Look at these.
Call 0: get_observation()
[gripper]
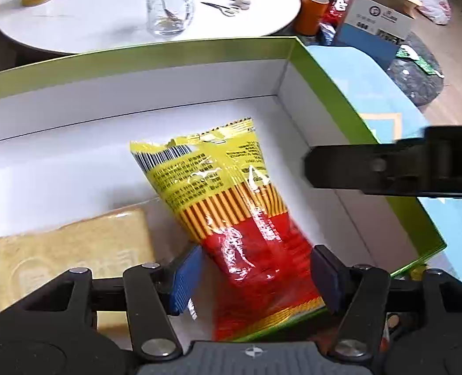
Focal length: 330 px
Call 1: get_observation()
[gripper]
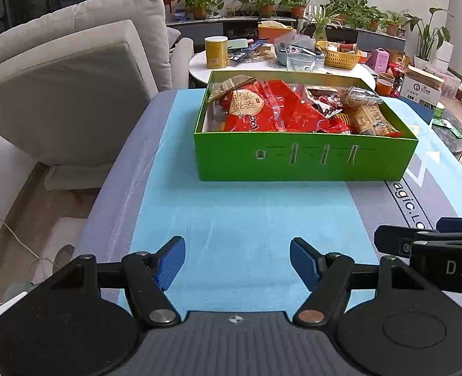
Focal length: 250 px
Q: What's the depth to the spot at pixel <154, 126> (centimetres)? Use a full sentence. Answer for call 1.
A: The depth of the spot at pixel <154, 126> is 40.6 centimeters.
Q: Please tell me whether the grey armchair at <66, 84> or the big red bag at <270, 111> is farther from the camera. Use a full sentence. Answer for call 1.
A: Of the pair the grey armchair at <66, 84> and the big red bag at <270, 111>, the one farther out is the grey armchair.
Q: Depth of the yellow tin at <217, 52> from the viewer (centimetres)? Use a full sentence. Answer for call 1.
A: From where the picture was taken, the yellow tin at <217, 52> is about 82.5 centimeters away.
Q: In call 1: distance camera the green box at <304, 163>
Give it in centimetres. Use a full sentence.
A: The z-distance from the camera to the green box at <304, 163> is 28.3 centimeters.
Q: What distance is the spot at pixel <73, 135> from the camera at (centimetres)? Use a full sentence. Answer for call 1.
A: The spot at pixel <73, 135> appears at a camera distance of 61.7 centimeters.
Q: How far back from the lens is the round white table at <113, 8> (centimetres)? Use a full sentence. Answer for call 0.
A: The round white table at <113, 8> appears at a camera distance of 54.9 centimeters.
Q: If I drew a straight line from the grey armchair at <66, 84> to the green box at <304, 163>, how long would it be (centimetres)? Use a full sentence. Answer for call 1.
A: The 3D distance between the grey armchair at <66, 84> and the green box at <304, 163> comes to 49.0 centimeters.
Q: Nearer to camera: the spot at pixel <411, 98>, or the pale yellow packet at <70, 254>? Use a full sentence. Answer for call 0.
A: The spot at pixel <411, 98> and the pale yellow packet at <70, 254> differ in depth, and the closer of them is the pale yellow packet at <70, 254>.
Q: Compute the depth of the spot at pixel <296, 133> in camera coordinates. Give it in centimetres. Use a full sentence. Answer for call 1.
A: In camera coordinates, the spot at pixel <296, 133> has a depth of 25.6 centimeters.
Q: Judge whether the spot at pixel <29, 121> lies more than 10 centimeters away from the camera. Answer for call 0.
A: Yes
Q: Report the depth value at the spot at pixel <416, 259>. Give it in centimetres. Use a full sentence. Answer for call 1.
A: The distance from the camera to the spot at pixel <416, 259> is 9.5 centimeters.
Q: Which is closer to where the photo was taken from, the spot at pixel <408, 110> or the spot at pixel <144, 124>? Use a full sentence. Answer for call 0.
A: Comparing the spot at pixel <408, 110> and the spot at pixel <144, 124>, the smaller distance from the camera belongs to the spot at pixel <144, 124>.
